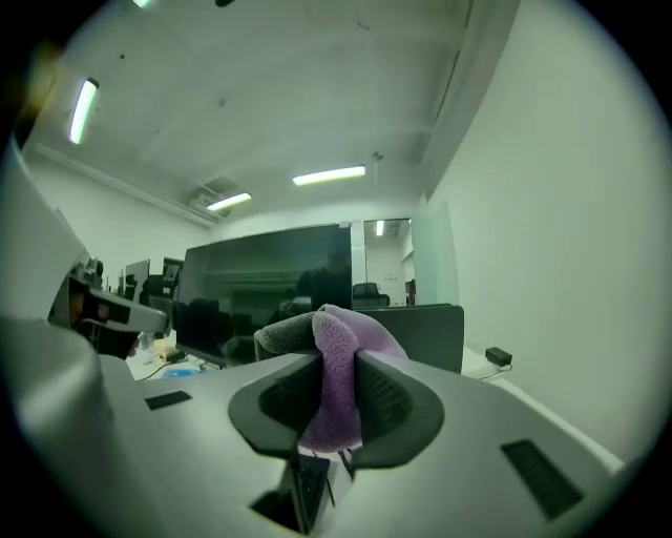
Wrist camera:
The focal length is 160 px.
How far does the surface at (426, 272) sit from the surface at (470, 306)?
~111 cm
How far does the surface at (417, 350) sit from the surface at (332, 181)?
~376 cm
How far does the surface at (344, 359) sit from the surface at (382, 187)?
~366 cm
the depth at the surface at (426, 272)?
~255 cm
From the camera, how far is the surface at (417, 350)?
~37 cm
700 cm — is the surface at (332, 181) closer than that to the camera?
yes
Can you tell how far the surface at (458, 242) is from the camera?
~179 cm
Where along the depth axis is the surface at (382, 187), counting from the camera?
~312 cm
